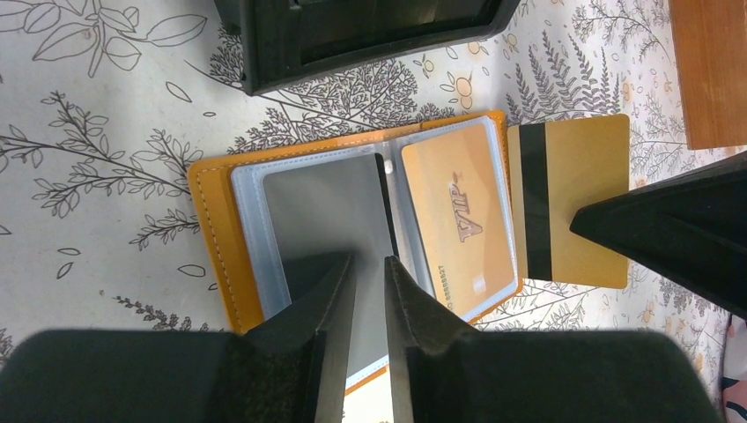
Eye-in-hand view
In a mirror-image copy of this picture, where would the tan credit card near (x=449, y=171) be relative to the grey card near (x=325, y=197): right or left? left
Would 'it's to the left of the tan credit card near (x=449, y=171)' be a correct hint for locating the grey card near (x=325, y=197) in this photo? yes
